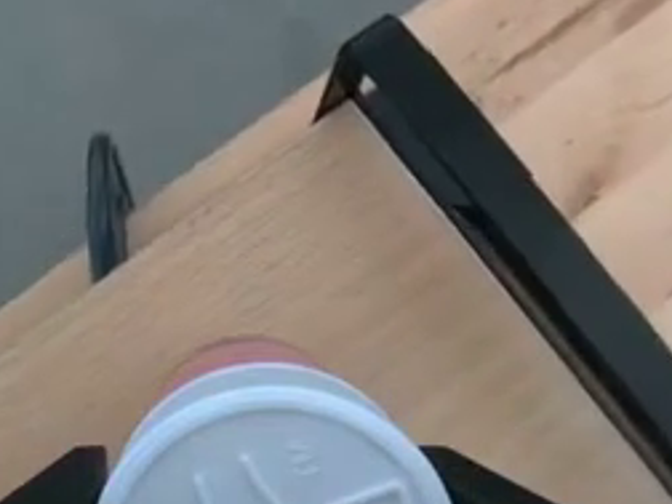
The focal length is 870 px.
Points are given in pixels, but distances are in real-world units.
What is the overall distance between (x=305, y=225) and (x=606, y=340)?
0.066 metres

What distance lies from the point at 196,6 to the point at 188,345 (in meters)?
1.155

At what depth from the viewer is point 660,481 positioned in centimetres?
18.8

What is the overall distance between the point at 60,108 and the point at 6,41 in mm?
131

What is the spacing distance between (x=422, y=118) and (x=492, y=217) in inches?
0.84

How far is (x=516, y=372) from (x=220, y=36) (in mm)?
1136

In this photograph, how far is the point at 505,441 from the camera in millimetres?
186

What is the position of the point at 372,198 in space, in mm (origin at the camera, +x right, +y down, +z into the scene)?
(7, -11, 193)

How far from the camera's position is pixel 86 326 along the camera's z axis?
179 mm

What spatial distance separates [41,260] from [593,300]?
108.8cm

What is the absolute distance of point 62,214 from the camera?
1.167 m

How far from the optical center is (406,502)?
3.51 inches

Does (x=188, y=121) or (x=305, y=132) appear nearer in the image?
(x=305, y=132)

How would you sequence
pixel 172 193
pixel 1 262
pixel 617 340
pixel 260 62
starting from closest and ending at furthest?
pixel 617 340, pixel 172 193, pixel 1 262, pixel 260 62

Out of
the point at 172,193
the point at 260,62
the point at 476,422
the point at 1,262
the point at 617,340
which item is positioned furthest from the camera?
the point at 260,62

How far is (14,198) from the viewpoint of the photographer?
1.164 metres

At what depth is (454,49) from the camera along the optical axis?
0.362m

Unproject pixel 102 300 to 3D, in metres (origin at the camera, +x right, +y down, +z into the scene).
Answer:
(-0.050, 0.010, 0.181)

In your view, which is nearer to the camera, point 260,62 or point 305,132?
point 305,132

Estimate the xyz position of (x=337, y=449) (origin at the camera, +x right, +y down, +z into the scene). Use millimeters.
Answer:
(0, 20, 89)

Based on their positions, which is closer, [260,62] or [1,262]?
[1,262]

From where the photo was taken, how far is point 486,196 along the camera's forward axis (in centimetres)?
15.9

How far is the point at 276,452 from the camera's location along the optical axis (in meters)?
0.087
